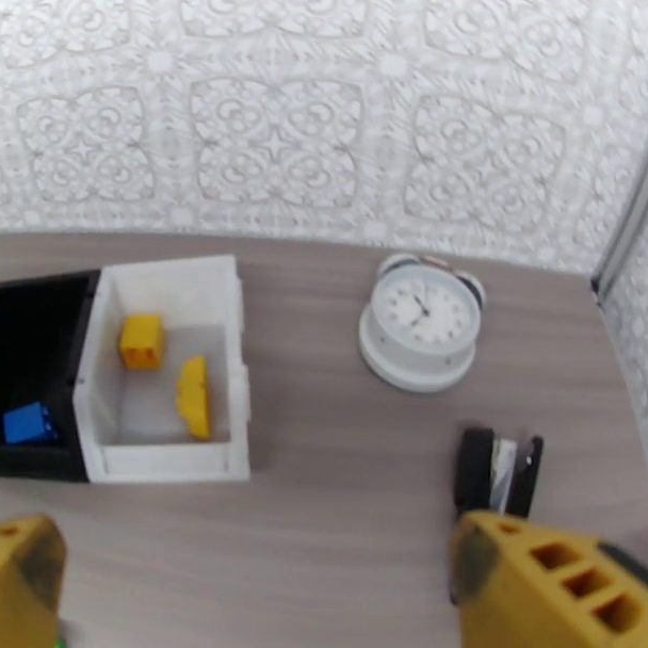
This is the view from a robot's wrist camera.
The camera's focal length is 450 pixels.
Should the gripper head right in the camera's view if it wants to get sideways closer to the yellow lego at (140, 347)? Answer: no
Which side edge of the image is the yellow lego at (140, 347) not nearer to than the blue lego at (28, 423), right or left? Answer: left
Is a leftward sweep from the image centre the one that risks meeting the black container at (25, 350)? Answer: yes
